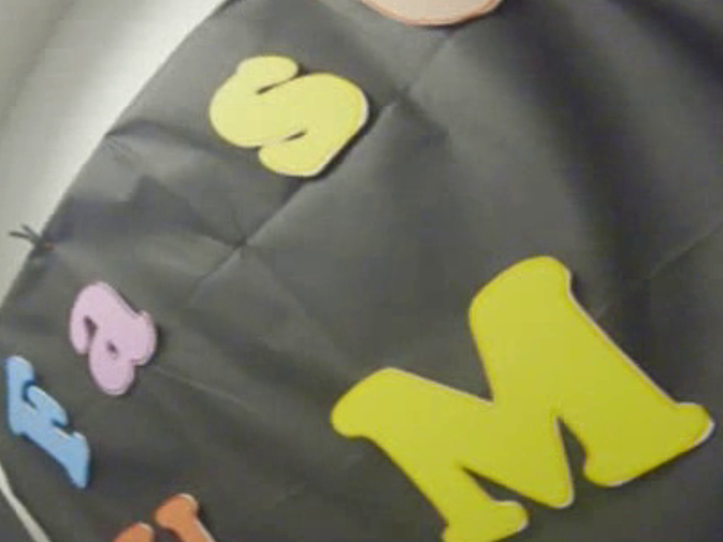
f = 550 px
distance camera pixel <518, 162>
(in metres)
0.486m
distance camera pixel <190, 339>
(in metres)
0.708m
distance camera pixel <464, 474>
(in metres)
0.570m
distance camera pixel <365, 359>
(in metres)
0.604m
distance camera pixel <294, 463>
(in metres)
0.667m
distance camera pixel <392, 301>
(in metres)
0.578m
